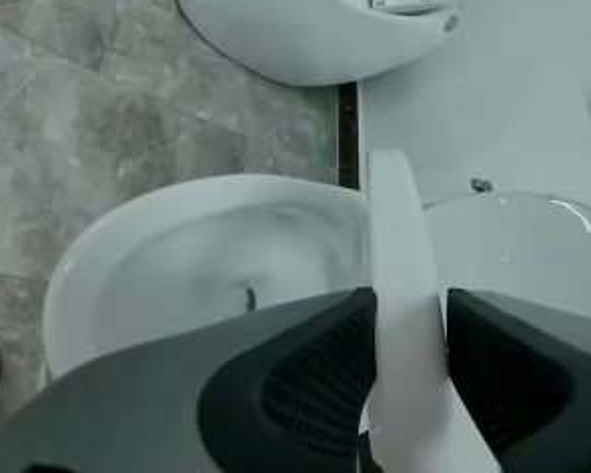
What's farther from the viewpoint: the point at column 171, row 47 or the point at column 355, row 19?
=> the point at column 171, row 47
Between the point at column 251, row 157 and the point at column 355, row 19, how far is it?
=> roughly 0.459 meters
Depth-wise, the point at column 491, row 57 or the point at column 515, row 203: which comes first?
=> the point at column 515, row 203
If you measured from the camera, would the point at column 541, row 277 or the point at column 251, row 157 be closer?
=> the point at column 541, row 277
